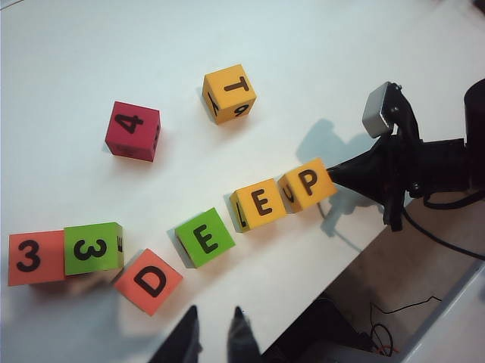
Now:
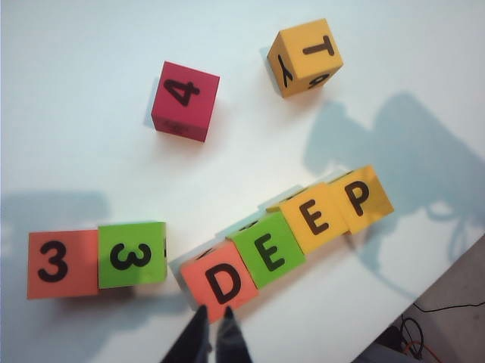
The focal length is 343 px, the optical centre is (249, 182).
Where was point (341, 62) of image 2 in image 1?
[255, 95]
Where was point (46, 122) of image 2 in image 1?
[24, 153]
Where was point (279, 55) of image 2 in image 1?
[208, 92]
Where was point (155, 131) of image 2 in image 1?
[112, 155]
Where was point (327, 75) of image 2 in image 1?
[247, 105]
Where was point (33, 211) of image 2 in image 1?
[14, 222]
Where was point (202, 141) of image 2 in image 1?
[151, 160]
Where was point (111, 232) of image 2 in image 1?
[74, 231]
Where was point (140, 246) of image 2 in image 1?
[97, 241]
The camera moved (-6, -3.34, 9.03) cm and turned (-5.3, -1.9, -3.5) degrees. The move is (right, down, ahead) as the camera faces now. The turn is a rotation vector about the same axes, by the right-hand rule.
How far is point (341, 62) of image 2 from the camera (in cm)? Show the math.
Match in image 1: (255, 95)
Lens distortion: small
Without the rotation = (255, 95) rotated by (5.3, 1.9, 3.5) degrees = (273, 61)
Shift in x = 273 − 341 = -68 px
Pixels from centre = 273 − 249 = 24 px
Depth = (focal length × move right − pixels from centre × move ahead) / shift = (343 × (-6) − 24 × 9.03) / (-68) = (-2058 − 216.72) / (-68) = -2274.72 / (-68) = 33.5 cm
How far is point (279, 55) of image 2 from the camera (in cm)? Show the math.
Match in image 1: (208, 92)
Lens distortion: small
Without the rotation = (208, 92) rotated by (5.3, 1.9, 3.5) degrees = (225, 55)
Shift in x = 225 − 279 = -54 px
Pixels from centre = 225 − 249 = -24 px
Depth = (focal length × move right − pixels from centre × move ahead) / shift = (343 × (-6) − (-24) × 9.03) / (-54) = (-2058 − (-216.72)) / (-54) = -1841.28 / (-54) = 34.1 cm
